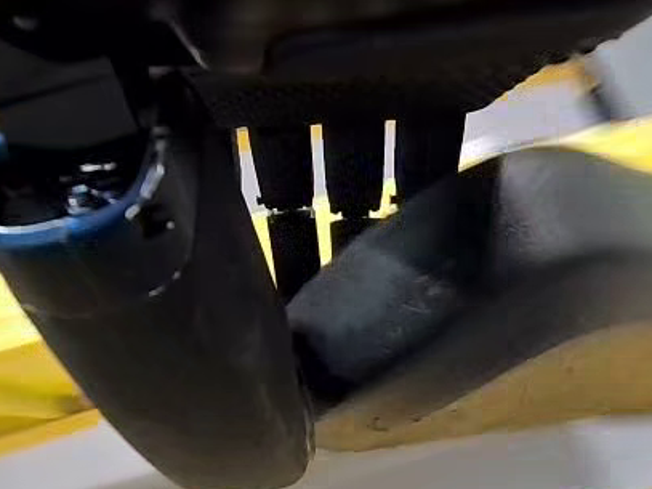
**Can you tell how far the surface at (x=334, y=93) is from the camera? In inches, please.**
2.8 in.

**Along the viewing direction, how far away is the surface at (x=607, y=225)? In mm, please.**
94 mm.

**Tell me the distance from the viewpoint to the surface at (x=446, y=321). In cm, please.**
8.7 cm.

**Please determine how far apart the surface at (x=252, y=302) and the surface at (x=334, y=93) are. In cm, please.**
3.3 cm.

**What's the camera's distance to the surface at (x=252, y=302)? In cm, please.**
7.5 cm.

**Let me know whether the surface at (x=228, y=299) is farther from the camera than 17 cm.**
Nope.

